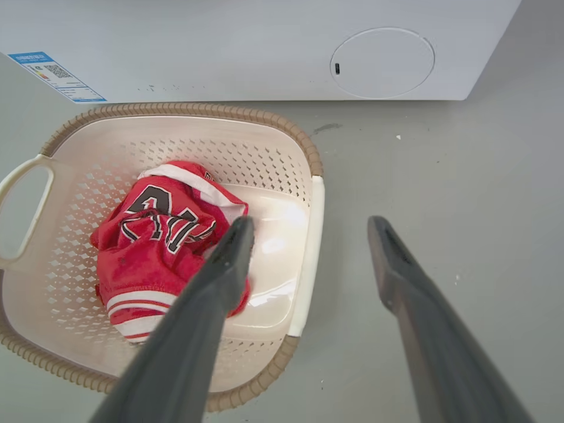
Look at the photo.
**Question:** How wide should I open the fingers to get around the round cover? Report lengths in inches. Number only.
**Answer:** 4.6

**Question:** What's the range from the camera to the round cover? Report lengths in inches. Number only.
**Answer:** 13.2

